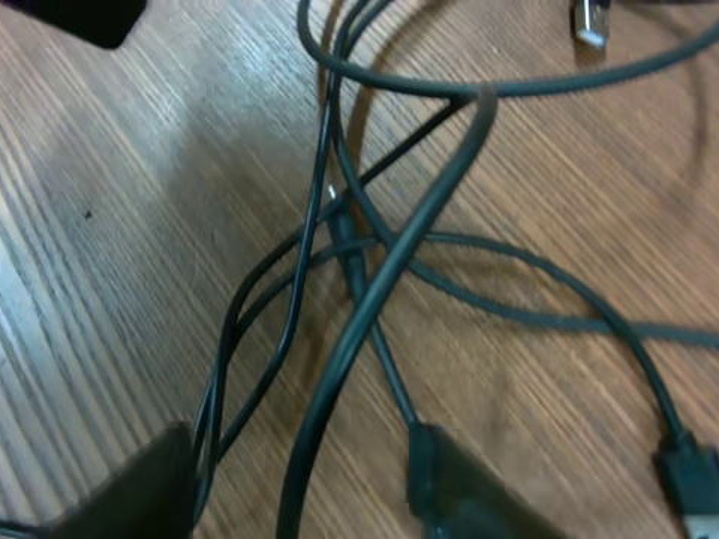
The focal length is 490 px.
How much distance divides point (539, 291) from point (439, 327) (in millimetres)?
35

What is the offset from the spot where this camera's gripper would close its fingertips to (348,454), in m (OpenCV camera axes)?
(0.007, 0.023, 0.058)

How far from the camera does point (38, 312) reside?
163 millimetres

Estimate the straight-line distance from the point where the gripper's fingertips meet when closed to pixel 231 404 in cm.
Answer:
6.9

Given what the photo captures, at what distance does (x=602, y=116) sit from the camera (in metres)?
0.180

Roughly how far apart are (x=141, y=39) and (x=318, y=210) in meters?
0.107

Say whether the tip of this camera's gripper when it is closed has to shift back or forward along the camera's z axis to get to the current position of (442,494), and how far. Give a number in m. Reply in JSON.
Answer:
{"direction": "back", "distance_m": 0.017}

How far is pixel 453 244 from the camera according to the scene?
169mm

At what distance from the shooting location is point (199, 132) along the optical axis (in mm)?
179

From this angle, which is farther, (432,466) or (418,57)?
(418,57)

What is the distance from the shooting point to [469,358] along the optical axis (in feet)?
0.523

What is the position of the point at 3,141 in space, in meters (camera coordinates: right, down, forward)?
(-0.142, -0.051, 0.179)

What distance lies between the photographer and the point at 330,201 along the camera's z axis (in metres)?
0.172

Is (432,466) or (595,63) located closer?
(432,466)

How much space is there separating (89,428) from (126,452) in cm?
1.6

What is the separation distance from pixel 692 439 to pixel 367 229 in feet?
0.376

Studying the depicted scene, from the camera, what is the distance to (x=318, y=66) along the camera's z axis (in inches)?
7.31

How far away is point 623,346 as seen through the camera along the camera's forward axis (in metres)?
0.160

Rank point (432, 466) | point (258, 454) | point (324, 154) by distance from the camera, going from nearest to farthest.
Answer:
point (432, 466) → point (258, 454) → point (324, 154)

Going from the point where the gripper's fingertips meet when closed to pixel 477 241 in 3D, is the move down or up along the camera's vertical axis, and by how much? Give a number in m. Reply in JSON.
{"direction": "up", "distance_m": 0.044}

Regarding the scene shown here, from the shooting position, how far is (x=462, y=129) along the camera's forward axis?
0.588ft

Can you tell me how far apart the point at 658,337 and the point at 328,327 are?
0.103 m

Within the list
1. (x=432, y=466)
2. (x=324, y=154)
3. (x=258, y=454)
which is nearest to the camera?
(x=432, y=466)

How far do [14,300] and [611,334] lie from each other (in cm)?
20.5

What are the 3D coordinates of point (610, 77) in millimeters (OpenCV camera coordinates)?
(89, -69, 183)

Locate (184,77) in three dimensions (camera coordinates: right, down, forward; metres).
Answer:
(-0.069, -0.076, 0.185)

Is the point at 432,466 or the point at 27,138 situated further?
the point at 27,138
